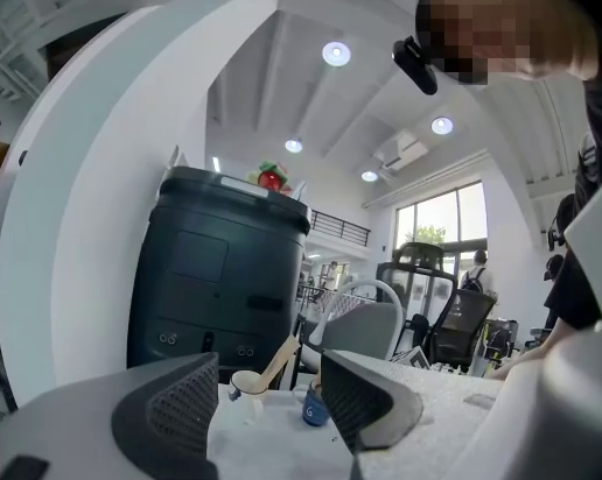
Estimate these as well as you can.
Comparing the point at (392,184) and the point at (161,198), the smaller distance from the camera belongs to the point at (161,198).
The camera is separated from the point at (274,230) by 21.2 inches.
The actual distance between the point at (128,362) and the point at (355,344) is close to 30.5 inches.
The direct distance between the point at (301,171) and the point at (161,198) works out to 247.6 inches.
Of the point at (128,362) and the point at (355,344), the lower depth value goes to the point at (128,362).
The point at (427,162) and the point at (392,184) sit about 55.4 inches from each other.
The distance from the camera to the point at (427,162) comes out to 181.1 inches.
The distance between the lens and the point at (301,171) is 246.5 inches.
